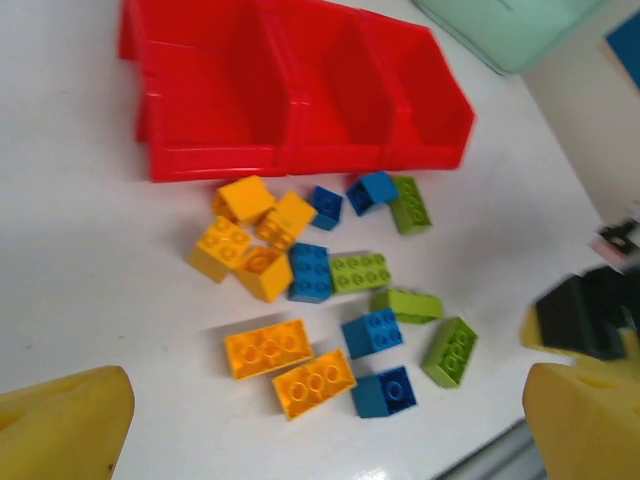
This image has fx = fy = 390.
Which of the blue brick at (374, 332) or the small green brick at (410, 212) survives longer if the picture is cropped downward from its top?
[A] the small green brick [B] the blue brick
Answer: B
From the camera's view, is it false that the blue brick at (374, 332) is to the left of the gripper?
[A] yes [B] no
Answer: A
In the camera's view, would moving the gripper a little to the right bring it sideways nearer to the small green brick at (410, 212)?
[A] yes [B] no
Answer: A
